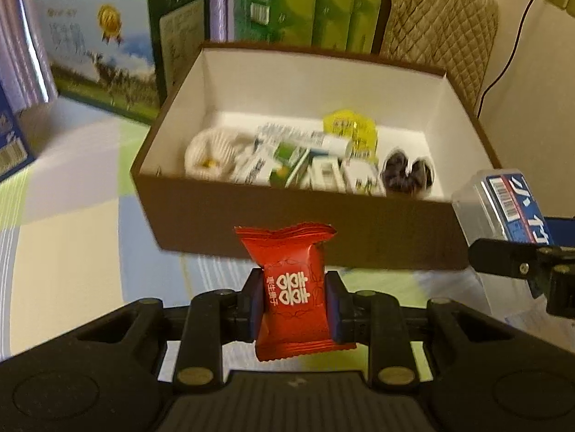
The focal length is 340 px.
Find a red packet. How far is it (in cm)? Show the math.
Location: (288, 255)
Endpoints: (285, 228), (306, 353)
Size in the image = sqrt((306 - 285)**2 + (353 - 228)**2) = 127 px
Actual size ~ 5.5 cm
Distance from the camera = focal length * actual size / size in the image = 340 * 5.5 / 127 = 14.7 cm
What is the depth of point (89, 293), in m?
0.293
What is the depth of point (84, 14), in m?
0.347
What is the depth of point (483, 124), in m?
0.883
